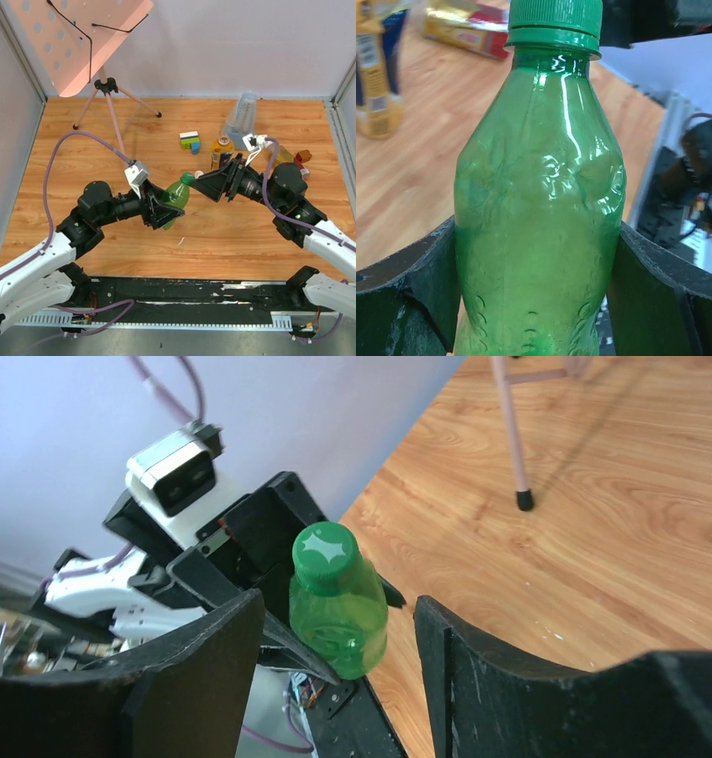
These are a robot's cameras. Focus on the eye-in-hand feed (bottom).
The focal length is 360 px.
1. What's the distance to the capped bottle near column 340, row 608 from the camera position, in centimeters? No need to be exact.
It's roughly 18 cm from the lens.
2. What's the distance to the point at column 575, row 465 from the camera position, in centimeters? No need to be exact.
It's roughly 43 cm from the lens.
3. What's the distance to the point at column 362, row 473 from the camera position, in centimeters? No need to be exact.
It's roughly 79 cm from the lens.
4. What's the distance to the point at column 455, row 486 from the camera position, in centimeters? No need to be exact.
It's roughly 57 cm from the lens.
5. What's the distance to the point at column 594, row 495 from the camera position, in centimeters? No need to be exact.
It's roughly 39 cm from the lens.
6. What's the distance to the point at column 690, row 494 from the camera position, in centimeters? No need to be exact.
It's roughly 33 cm from the lens.
